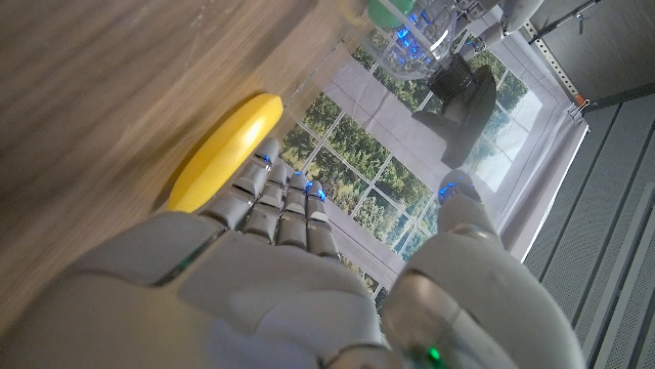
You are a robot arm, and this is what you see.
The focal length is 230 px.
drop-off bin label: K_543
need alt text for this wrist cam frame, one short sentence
A grey robot hand reaches over a wooden surface in front of a backdrop printed with windows and trees.
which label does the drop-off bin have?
The drop-off bin is labelled K_543.
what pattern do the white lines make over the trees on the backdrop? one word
grid
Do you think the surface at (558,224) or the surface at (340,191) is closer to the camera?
surface at (340,191)
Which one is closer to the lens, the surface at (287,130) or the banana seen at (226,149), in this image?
banana seen at (226,149)
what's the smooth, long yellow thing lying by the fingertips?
looks like a banana
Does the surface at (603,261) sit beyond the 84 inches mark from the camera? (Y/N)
N.
